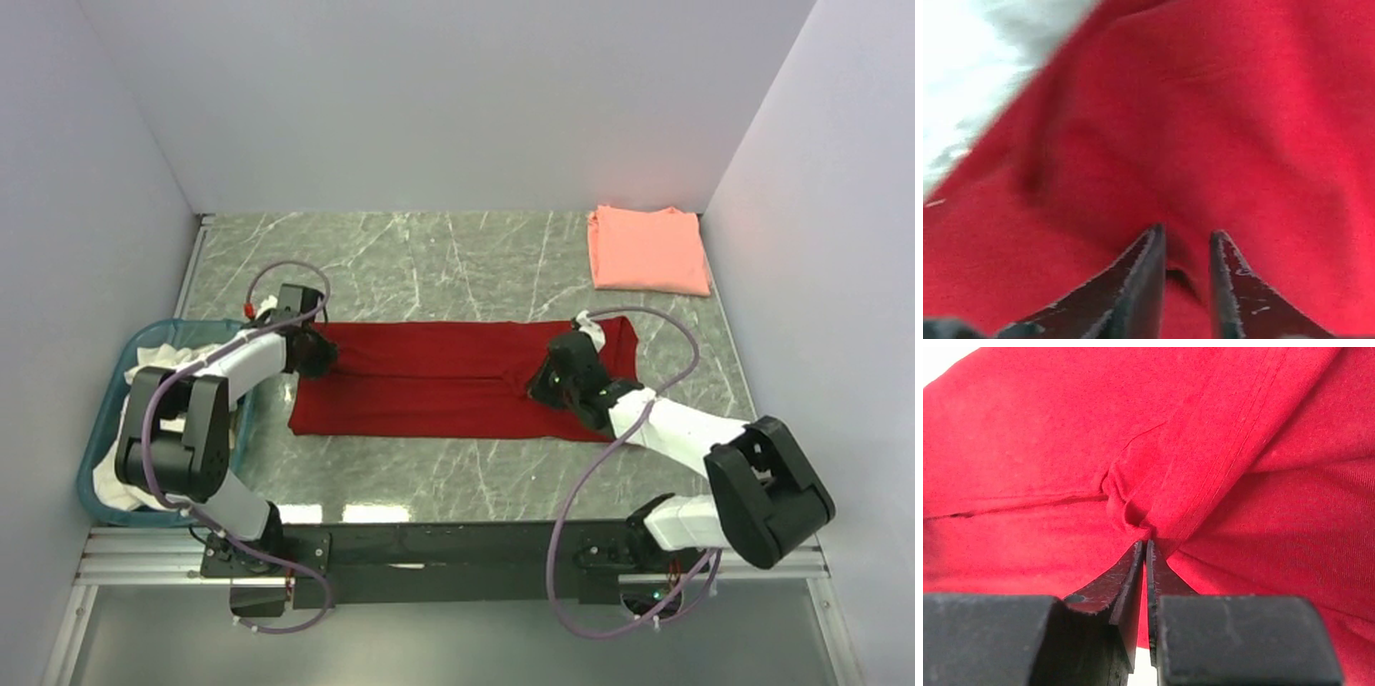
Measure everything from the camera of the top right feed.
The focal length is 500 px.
**Question:** Along the tool's pointing axis, how far past the tip is the cloth located at <1284, 102>? Roughly is fine. Tell me briefly.
**Answer:** 37 millimetres along the approach axis.

**Question:** My fingers vs the cloth located at <1284, 102>: how far apart, left to right? Roughly is fine. Tell me briefly.
**Answer:** That's 30 millimetres right.

